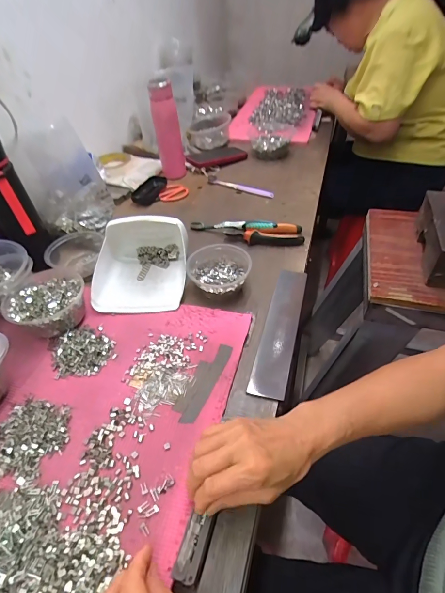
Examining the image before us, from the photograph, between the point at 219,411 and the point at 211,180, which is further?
the point at 211,180

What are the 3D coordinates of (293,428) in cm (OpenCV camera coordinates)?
(7.1, 13.2, 33.4)

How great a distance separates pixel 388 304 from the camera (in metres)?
0.60

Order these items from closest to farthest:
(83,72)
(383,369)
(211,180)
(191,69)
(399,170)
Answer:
(383,369), (211,180), (191,69), (83,72), (399,170)

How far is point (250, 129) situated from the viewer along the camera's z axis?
3.402ft

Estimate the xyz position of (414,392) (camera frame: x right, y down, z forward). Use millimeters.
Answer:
(203, 101, 354)

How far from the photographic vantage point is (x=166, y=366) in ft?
1.51

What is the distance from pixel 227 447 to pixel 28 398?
28.9 centimetres

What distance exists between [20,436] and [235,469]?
0.27 meters

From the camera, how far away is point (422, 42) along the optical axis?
911mm

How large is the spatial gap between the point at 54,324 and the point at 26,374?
76mm

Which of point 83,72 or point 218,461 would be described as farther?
point 83,72

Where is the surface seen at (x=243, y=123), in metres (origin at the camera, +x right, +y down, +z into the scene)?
(0.066, -0.557, 1.075)

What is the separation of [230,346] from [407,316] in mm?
349

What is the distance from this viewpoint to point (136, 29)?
1029mm

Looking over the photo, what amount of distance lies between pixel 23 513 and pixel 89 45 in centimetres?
125.0

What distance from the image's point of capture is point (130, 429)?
40.2cm

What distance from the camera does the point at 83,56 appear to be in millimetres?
1070

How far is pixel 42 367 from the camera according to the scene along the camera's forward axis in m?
0.47

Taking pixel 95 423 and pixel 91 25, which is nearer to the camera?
pixel 95 423

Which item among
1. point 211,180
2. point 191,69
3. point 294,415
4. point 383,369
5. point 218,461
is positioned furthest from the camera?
point 191,69

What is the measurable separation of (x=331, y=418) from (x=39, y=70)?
4.280ft

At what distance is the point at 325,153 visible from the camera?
0.98 metres
